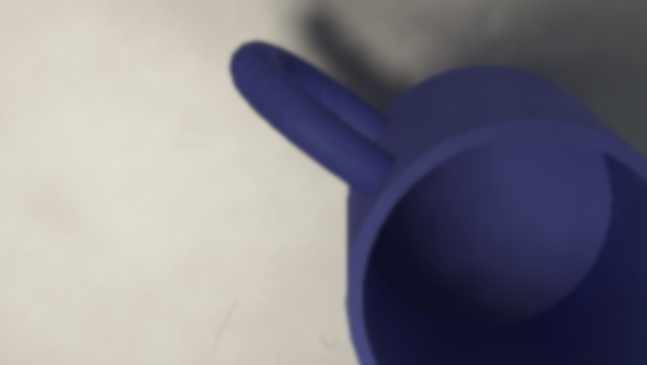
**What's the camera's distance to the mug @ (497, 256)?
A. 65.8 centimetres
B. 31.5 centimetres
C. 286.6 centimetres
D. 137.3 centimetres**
B

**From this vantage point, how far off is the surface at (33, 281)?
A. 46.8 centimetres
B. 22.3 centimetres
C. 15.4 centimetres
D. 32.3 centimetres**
D

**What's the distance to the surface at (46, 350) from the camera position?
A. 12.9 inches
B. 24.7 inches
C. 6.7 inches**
A

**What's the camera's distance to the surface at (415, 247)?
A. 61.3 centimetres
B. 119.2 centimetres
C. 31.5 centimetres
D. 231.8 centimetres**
C

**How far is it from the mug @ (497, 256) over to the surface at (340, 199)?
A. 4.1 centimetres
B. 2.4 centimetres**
A

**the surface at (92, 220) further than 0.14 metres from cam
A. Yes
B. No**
A

